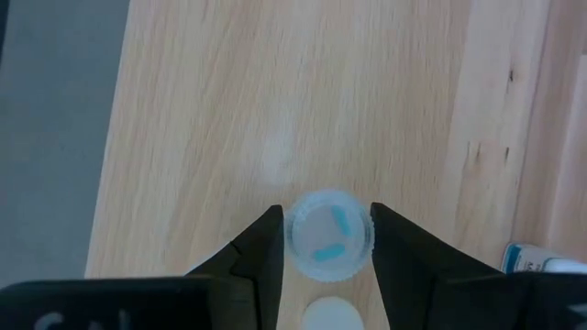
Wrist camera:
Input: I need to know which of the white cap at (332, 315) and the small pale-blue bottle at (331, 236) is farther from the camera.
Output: The white cap lies farther out.
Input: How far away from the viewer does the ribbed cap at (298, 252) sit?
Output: The camera is 10.6 cm from the ribbed cap at (298, 252).
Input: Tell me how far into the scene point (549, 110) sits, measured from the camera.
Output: Roughly 28.7 cm.
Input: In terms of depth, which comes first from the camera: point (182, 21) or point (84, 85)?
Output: Should be point (182, 21).
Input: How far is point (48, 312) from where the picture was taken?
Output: That's 3.7 cm.
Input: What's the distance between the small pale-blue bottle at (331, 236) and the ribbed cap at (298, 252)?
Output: About 1.3 cm, straight-line.
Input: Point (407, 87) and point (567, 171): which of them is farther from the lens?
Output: Point (567, 171) is further away.
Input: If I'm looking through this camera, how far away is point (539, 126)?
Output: Approximately 28.7 cm.
